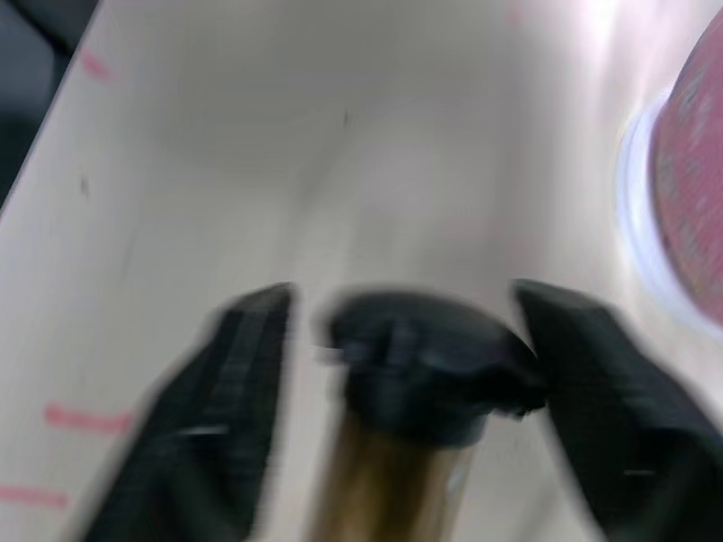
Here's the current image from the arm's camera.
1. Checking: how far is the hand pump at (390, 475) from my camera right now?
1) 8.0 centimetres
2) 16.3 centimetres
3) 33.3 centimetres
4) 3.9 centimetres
1) 8.0 centimetres
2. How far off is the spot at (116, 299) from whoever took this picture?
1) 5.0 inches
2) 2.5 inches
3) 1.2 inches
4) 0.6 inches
1) 5.0 inches
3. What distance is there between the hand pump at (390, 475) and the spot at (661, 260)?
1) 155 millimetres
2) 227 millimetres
1) 155 millimetres
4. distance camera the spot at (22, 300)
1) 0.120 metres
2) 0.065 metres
1) 0.120 metres
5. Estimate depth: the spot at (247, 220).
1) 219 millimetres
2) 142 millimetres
2) 142 millimetres
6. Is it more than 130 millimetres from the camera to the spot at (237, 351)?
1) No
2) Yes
1) No
